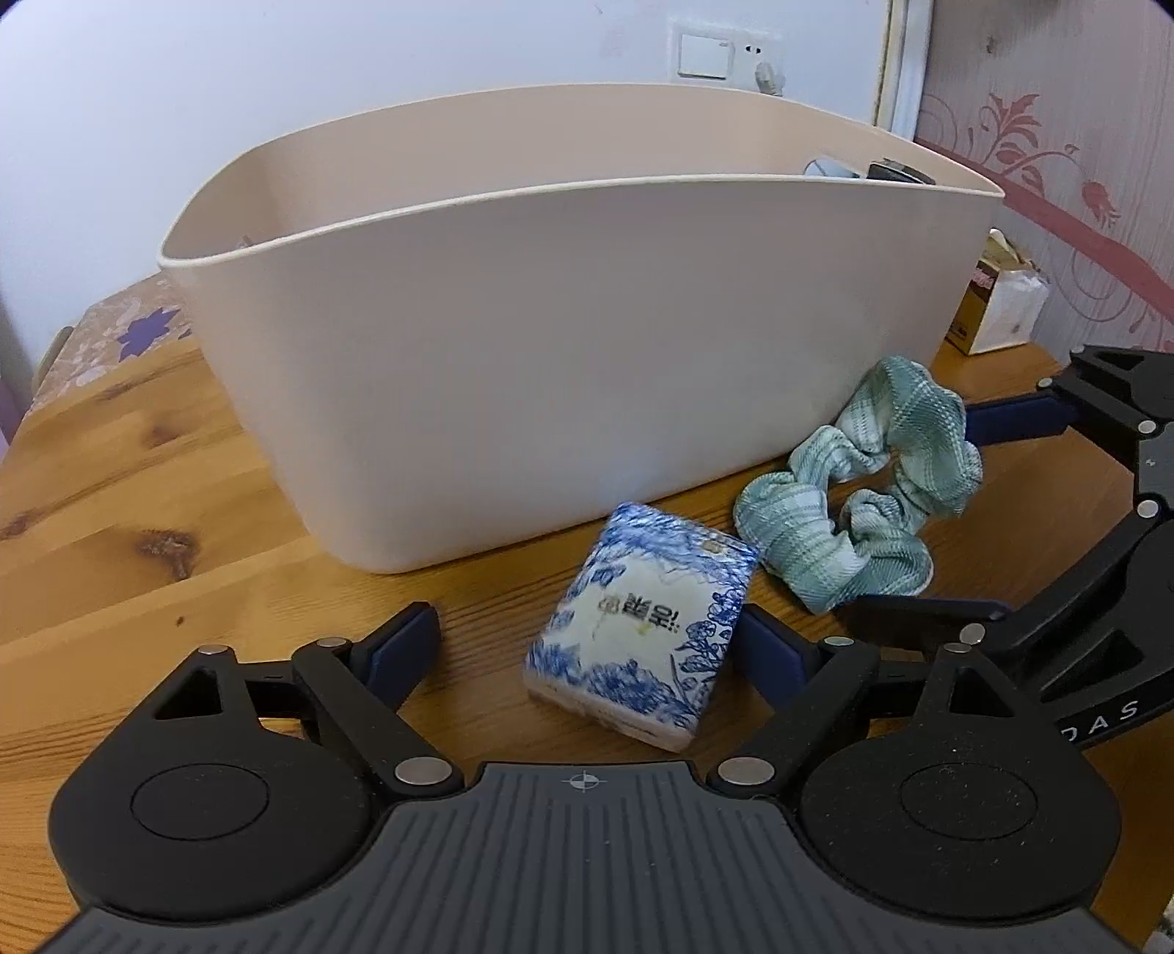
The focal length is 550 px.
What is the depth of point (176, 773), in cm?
4.9
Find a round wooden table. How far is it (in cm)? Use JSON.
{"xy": [133, 470], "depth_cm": 20.6}
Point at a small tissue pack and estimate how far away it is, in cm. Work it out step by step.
Pixel: (646, 632)
Edge pixels: (568, 589), (726, 656)
Size in pixels = sqrt((726 - 568)**2 + (656 - 589)**2) = 172 px
True size ~ 4.6 cm
Distance = focal length * true size / size in pixels = 550 * 4.6 / 172 = 14.7 cm
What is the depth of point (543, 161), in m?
0.261
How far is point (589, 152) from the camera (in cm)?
26.7
